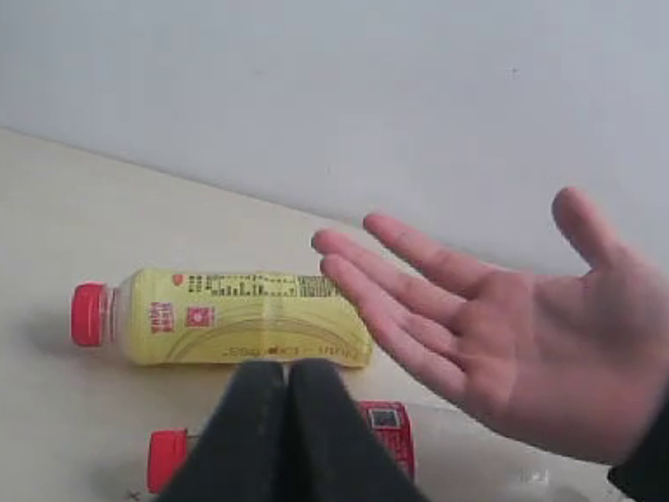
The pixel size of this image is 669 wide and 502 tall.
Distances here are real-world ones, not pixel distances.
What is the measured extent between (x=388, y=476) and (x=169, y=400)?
1.512 ft

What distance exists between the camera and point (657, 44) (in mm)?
617

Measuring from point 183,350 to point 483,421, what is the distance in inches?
8.89

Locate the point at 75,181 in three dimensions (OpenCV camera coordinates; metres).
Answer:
(-0.252, -0.067, 0.819)

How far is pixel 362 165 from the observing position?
2.490 ft

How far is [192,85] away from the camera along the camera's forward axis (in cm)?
80.2

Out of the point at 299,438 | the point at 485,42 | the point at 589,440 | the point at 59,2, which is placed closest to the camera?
the point at 299,438

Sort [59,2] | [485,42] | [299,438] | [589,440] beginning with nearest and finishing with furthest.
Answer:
1. [299,438]
2. [589,440]
3. [485,42]
4. [59,2]

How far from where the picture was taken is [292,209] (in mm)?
799

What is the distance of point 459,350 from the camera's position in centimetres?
38.1

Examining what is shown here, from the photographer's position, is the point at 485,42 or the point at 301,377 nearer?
the point at 301,377

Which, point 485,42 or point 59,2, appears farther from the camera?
point 59,2

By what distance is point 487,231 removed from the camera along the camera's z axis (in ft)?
2.413

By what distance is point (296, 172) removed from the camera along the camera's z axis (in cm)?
79.3

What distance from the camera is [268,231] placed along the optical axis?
0.753 meters

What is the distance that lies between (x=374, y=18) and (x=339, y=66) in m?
0.054

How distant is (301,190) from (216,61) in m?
0.144

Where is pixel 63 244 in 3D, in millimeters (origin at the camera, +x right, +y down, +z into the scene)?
(-225, -6, 701)

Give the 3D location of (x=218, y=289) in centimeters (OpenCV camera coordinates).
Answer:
(-7.3, 2.4, 53.3)

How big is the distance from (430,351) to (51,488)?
22.1cm

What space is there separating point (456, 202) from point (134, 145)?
0.341m

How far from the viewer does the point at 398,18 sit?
68.8 centimetres

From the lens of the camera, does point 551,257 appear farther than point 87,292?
Yes
